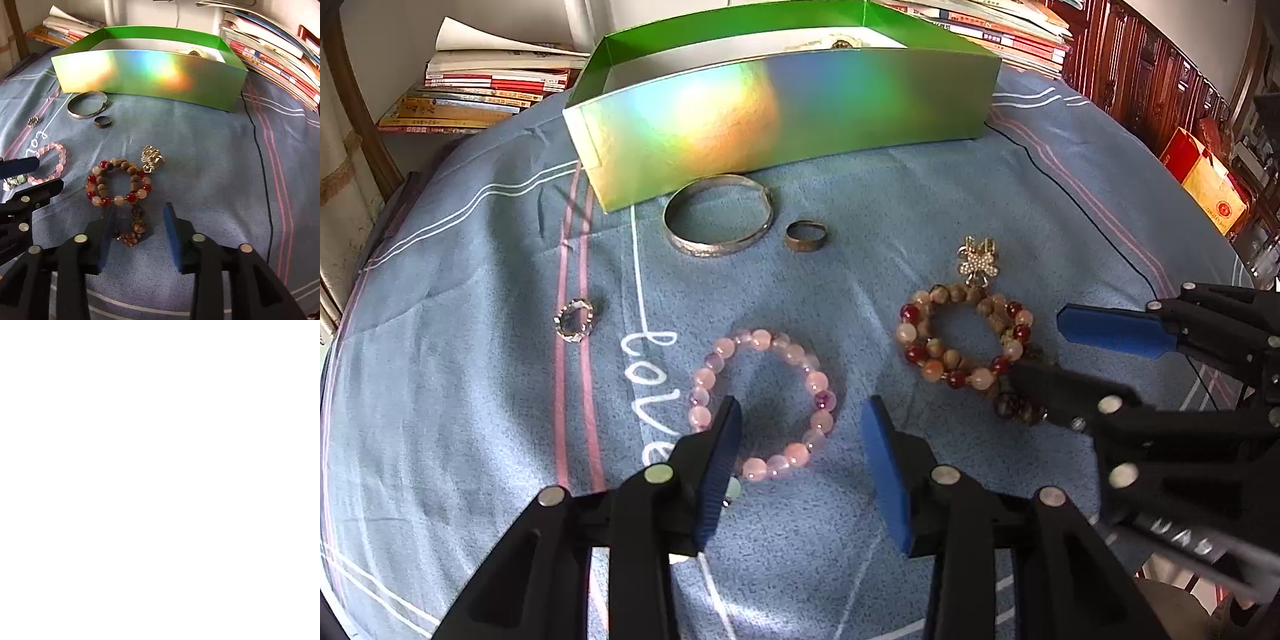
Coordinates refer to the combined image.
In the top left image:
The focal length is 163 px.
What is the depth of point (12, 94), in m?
0.276
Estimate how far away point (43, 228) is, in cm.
12.7
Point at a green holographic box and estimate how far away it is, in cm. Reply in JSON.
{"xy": [150, 73], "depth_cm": 18.5}
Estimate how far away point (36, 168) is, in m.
0.155
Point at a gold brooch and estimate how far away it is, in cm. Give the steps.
Position in the image: (152, 156)
Endpoints: (142, 166), (158, 149)
Apparent size = √((158 - 142)² + (166 - 149)²) = 23 px
True size ≈ 2.3 cm
Depth = focal length × true size / apparent size = 163 × 2.3 / 23 = 16.3 cm
